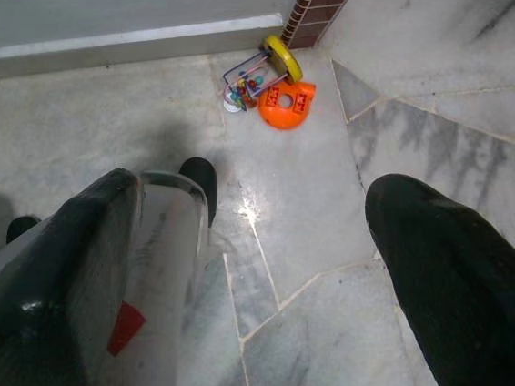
1. Judging by the image, how wide do you think the small toy at column 285, row 105 is? Answer in a sentence.
Side to side, the width of the small toy at column 285, row 105 is about 8.8 centimetres.
2. Find the depth of the small toy at column 285, row 105. Answer in a sentence.
In this image, the depth of the small toy at column 285, row 105 is roughly 63.6 centimetres.
